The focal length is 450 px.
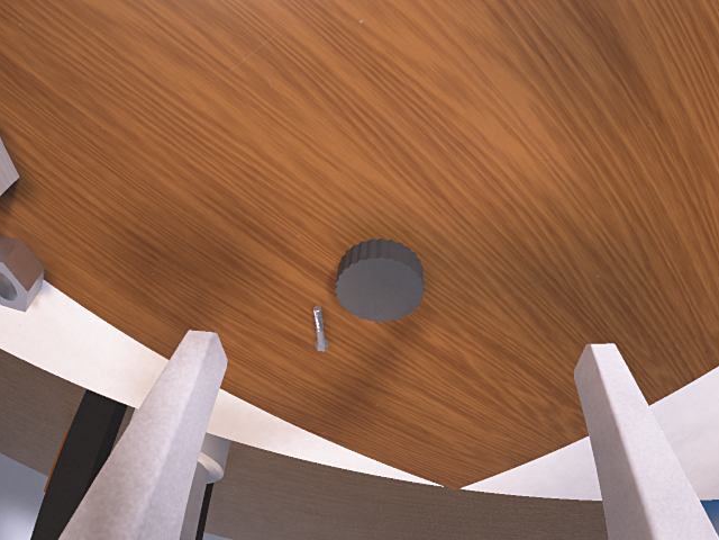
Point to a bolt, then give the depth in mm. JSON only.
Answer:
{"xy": [319, 329], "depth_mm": 223}

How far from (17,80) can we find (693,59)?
27.7 centimetres

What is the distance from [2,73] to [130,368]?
7.93 inches

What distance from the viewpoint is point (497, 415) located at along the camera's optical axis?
28.0 centimetres

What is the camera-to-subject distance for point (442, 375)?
251 millimetres

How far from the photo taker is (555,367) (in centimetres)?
24.3

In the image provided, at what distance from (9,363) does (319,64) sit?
2752 mm

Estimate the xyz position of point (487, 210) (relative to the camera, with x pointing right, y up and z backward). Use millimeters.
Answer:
(52, 24, -176)

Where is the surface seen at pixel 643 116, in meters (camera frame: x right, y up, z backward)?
(0.108, 0.060, -0.140)

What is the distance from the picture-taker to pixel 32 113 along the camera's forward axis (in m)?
0.15

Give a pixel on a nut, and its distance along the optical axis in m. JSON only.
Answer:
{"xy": [15, 267], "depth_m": 0.195}

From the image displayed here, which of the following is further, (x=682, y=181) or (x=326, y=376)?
(x=326, y=376)

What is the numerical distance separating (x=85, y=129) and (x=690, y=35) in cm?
24.3

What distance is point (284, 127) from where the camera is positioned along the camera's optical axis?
0.16m

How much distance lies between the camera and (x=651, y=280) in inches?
7.62

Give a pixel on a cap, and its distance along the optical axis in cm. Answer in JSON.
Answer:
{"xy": [380, 280], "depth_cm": 18.8}

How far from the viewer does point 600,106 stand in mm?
140

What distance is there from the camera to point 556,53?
130 millimetres

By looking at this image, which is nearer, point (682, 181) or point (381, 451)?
point (682, 181)

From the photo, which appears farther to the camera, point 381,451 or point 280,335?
point 381,451
